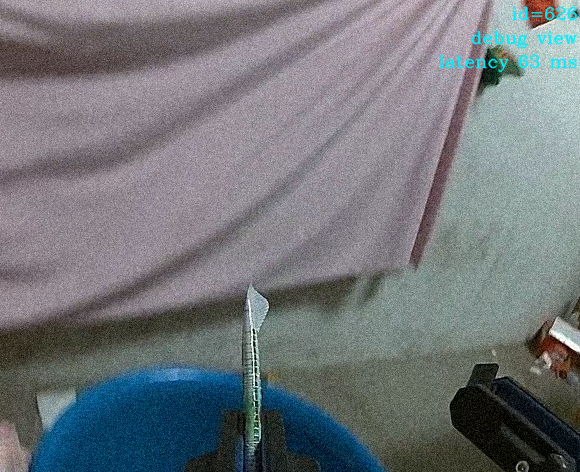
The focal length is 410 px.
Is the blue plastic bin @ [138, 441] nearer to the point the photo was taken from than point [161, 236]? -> Yes
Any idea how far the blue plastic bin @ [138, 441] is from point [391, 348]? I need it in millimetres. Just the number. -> 1244
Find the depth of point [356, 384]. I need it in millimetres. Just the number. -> 1212
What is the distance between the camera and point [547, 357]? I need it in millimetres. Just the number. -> 2019
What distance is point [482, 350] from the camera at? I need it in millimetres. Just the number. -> 1844
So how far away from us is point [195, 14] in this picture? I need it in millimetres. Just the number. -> 640
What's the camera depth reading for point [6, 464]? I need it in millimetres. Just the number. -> 158
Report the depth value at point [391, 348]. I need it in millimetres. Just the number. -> 1414
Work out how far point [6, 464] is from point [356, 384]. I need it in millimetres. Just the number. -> 1169
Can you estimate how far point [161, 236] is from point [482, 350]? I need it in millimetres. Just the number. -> 1743
